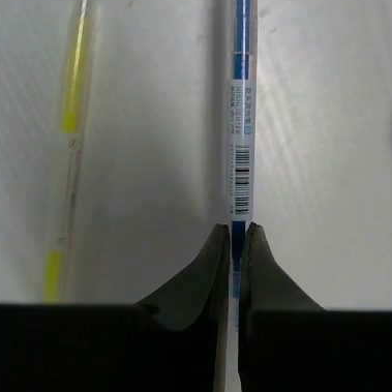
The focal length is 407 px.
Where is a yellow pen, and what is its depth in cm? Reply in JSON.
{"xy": [71, 142], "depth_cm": 16.2}
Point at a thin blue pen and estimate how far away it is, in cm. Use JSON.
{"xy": [240, 90], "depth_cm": 13.7}
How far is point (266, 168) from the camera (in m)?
0.176
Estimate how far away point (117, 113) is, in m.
0.163
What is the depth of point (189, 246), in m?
0.177
